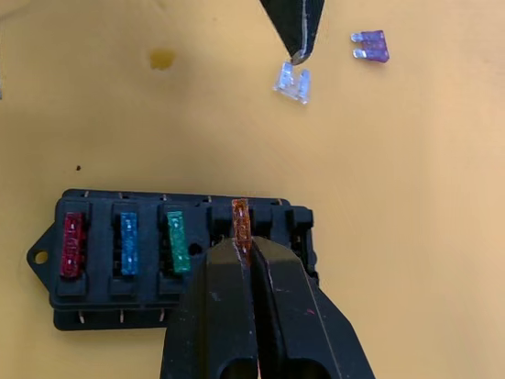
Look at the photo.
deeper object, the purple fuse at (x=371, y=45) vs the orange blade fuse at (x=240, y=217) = the purple fuse
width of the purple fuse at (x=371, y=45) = 0.02 metres
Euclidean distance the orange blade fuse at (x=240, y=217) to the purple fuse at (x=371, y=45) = 0.15 metres
